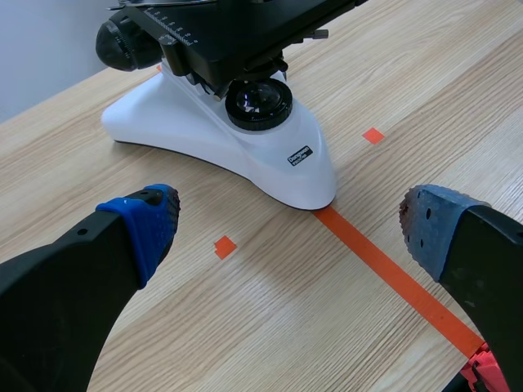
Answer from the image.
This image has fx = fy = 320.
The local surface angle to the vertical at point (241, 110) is 77 degrees.
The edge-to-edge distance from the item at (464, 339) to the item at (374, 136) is 102 millimetres.
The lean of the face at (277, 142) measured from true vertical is 54 degrees.
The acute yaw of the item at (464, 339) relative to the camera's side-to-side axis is 51 degrees.
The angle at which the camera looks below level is 56 degrees.
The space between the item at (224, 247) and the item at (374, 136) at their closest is 197 millimetres.
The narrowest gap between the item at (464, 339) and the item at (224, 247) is 86 millimetres.
